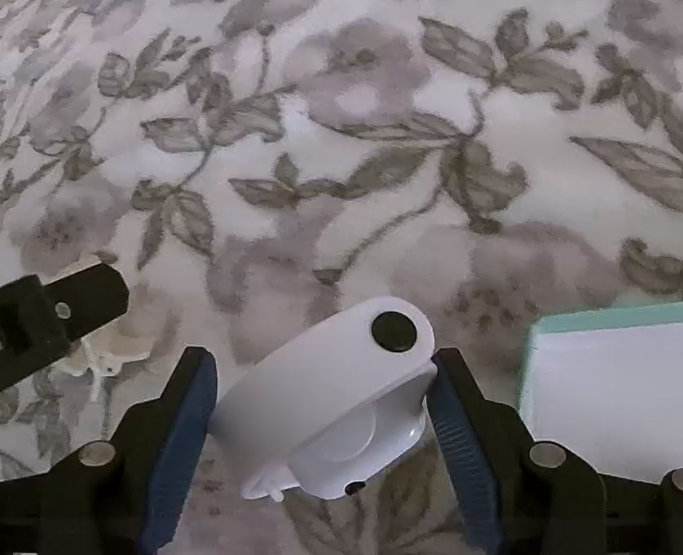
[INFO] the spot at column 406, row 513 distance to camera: 0.147 m.
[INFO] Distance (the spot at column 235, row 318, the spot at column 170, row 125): 0.114 m.
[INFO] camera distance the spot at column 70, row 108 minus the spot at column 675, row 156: 0.118 m.
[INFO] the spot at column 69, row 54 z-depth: 0.304 m.
